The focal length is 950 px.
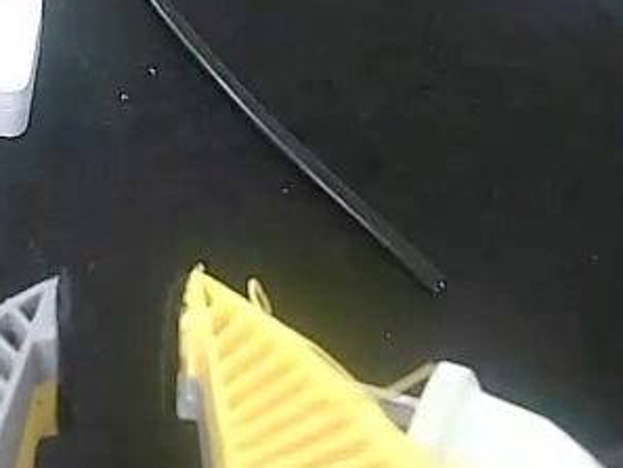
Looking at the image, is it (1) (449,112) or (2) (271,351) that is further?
(1) (449,112)

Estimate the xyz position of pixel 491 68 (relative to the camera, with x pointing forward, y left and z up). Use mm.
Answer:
(249, -45, 42)

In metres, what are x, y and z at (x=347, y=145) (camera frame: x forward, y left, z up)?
(0.225, -0.008, 0.020)

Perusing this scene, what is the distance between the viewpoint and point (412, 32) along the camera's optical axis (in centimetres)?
24.9

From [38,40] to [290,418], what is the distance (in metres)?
0.129

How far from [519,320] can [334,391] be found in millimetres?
123

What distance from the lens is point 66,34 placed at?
21.9 cm

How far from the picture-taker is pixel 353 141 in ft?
0.741

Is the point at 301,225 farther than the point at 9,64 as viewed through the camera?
Yes

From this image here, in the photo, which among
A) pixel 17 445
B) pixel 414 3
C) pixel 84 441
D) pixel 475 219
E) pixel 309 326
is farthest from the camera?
pixel 414 3

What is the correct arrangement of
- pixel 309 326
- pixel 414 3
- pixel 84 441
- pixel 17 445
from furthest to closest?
pixel 414 3 → pixel 309 326 → pixel 84 441 → pixel 17 445

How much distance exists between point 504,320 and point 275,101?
7.0 centimetres

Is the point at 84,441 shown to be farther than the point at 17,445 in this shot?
Yes

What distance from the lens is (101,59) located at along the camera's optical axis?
218 mm

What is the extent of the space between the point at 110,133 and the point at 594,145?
118 mm

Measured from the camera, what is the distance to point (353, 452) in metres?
0.091

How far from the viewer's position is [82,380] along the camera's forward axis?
179 mm

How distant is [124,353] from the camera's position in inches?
7.25

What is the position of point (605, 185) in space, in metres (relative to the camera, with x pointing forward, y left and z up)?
(0.239, -0.068, 0.012)

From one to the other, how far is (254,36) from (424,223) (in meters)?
0.062

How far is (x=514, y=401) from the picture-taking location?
0.203 meters

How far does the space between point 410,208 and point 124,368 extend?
0.248 ft

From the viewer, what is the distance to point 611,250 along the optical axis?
0.230 metres
